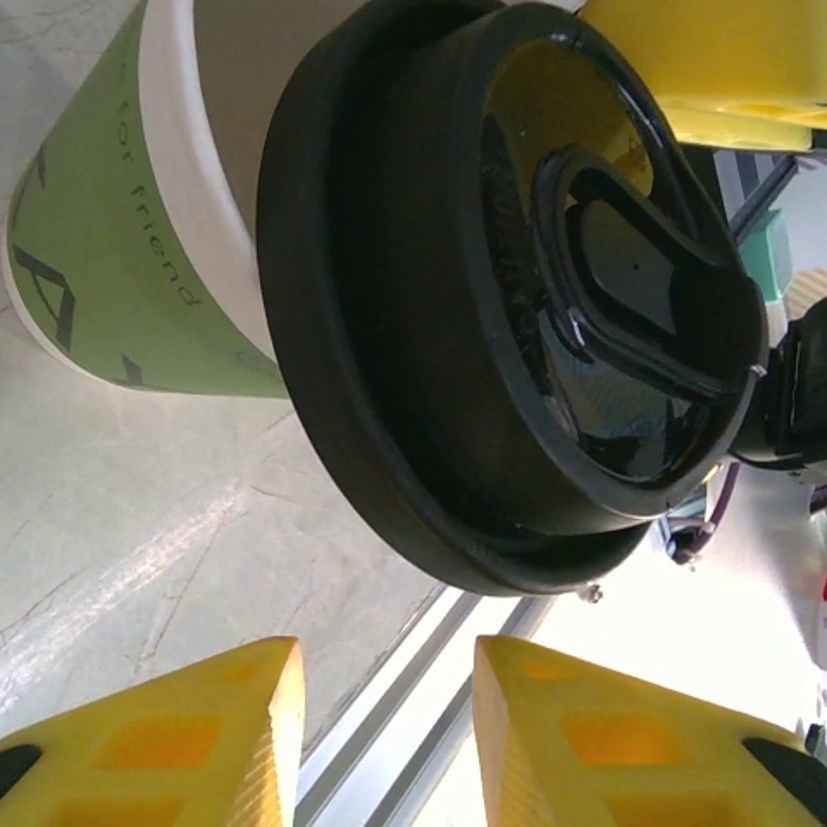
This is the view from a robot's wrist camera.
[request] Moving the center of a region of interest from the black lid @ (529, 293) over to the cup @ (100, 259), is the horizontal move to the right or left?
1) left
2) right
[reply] 1
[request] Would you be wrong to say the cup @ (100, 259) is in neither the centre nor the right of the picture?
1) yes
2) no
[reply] 2
